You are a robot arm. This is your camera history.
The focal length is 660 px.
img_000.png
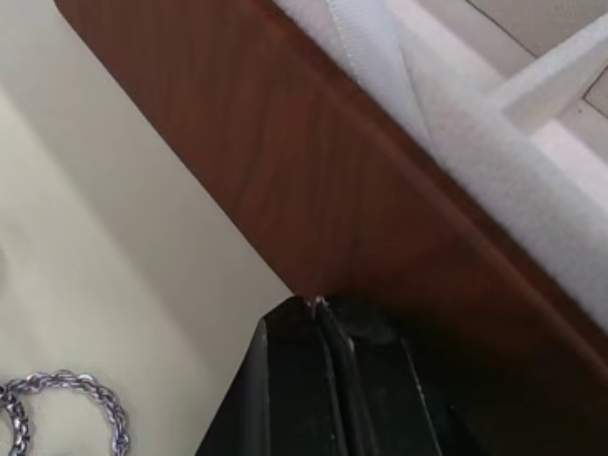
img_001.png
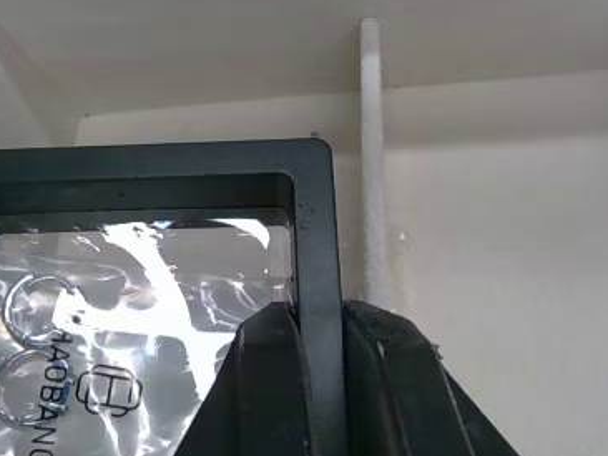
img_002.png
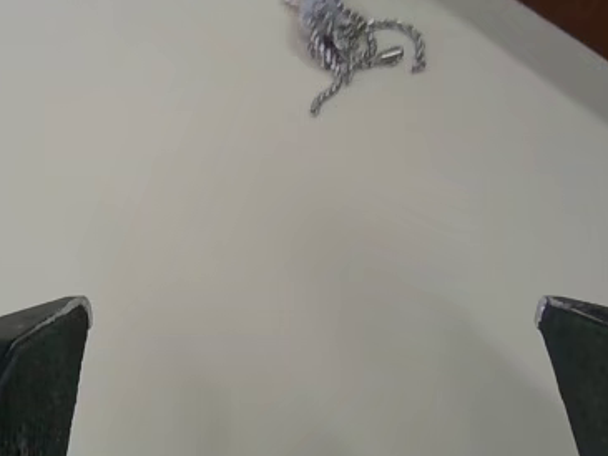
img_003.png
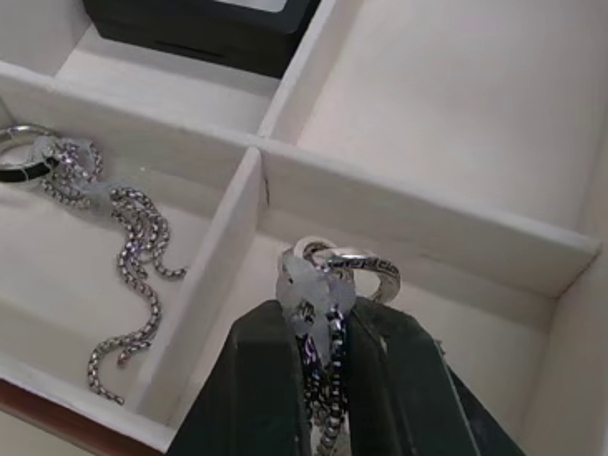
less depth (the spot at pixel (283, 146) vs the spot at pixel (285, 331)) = the spot at pixel (285, 331)
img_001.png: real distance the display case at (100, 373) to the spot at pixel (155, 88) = 3 inches
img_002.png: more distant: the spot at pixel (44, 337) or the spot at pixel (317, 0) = the spot at pixel (317, 0)
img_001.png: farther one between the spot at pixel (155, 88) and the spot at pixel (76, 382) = the spot at pixel (155, 88)
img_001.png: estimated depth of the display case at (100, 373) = 4 inches
